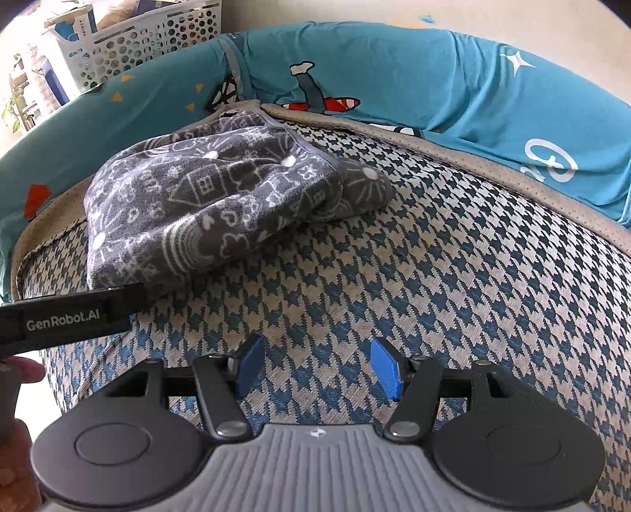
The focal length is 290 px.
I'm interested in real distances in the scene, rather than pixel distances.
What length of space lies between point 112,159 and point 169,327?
216 millimetres

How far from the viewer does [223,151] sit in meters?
0.26

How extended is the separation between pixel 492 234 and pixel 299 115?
0.34m

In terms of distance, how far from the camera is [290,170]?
240 mm

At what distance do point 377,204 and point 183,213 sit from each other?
178mm

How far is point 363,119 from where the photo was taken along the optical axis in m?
0.39

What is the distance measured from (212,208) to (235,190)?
0.03 metres

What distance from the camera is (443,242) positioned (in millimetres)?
254

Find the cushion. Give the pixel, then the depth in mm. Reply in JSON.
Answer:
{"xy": [434, 256], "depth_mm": 245}

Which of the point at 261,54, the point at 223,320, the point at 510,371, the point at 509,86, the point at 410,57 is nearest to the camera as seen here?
the point at 510,371

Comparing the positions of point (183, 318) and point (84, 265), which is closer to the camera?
point (183, 318)

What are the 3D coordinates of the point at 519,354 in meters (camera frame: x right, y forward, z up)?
(0.156, 0.181, -0.063)

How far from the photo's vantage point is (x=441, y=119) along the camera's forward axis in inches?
13.17

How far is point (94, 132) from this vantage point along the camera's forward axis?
31.7cm

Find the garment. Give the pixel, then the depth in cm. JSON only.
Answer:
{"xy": [205, 205], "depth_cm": 23.0}

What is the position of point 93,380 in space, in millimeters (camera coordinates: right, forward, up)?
(-191, 184, -92)

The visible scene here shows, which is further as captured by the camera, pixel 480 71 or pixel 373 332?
pixel 480 71

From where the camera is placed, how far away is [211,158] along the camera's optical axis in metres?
0.25

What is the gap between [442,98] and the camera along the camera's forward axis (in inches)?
12.52
